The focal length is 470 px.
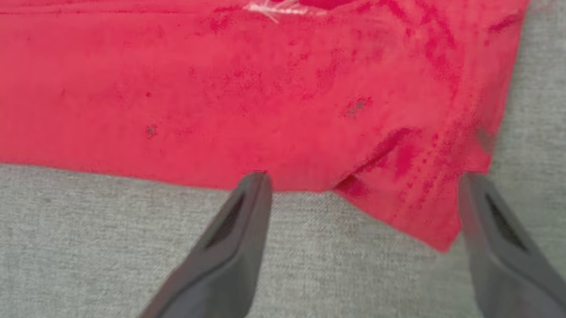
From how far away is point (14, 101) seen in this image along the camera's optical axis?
190 mm

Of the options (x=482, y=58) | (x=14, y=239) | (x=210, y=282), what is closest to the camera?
(x=210, y=282)

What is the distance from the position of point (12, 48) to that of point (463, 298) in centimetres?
18.5

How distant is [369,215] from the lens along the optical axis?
14.7 centimetres

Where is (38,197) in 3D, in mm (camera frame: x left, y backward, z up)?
(90, -190, -14)

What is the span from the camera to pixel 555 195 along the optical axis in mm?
130

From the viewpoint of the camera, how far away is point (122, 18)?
178mm

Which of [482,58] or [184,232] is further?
[184,232]

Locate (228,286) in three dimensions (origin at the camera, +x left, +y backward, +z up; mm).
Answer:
(9, -84, -22)

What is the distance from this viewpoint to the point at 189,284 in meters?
0.080

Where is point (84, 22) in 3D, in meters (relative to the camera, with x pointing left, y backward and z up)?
(0.072, -0.184, 0.050)

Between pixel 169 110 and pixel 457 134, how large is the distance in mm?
98

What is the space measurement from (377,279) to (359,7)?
89mm

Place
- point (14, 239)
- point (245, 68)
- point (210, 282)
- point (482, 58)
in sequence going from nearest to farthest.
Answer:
point (210, 282), point (482, 58), point (245, 68), point (14, 239)

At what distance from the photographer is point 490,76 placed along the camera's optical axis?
0.436 feet

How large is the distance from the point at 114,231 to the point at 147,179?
0.022 meters

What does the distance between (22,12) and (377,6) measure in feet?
0.461

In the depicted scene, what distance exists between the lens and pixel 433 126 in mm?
136

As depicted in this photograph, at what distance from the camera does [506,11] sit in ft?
0.438

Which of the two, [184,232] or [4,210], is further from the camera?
[4,210]

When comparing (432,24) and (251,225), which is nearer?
(251,225)

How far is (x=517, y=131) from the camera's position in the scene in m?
0.136

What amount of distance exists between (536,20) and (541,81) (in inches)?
0.79
